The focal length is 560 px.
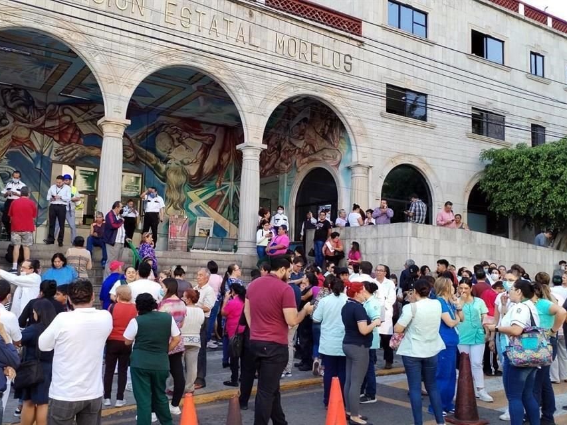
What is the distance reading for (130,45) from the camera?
1545 centimetres

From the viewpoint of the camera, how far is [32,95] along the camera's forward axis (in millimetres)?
19662

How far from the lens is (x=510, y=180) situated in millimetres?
22182

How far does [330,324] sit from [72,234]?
915 cm

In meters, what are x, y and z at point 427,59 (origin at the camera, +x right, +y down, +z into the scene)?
(5.64, -6.02, 22.07)

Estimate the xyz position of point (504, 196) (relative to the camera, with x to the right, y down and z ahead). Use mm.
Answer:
(8677, -640, 22075)

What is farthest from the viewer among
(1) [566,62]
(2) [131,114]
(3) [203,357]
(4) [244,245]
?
(1) [566,62]

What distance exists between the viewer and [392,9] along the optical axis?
71.2 ft

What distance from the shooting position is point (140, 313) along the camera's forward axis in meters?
5.82

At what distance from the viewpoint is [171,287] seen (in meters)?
7.14

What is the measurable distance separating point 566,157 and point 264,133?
37.8ft

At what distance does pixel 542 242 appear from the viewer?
2108 centimetres

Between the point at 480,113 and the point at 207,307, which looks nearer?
the point at 207,307

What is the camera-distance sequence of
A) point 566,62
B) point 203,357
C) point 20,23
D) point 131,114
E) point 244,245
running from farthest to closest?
point 566,62 → point 131,114 → point 244,245 → point 20,23 → point 203,357

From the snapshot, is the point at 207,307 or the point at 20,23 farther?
the point at 20,23

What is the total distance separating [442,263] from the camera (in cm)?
1082

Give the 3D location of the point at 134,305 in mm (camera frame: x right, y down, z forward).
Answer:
(-1848, 1159, 7003)

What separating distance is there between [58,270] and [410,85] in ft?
52.5

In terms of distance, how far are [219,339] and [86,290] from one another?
7.38 m

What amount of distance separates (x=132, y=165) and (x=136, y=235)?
2.67 metres

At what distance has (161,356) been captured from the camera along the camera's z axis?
18.7 ft

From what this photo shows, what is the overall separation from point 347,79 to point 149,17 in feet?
23.7
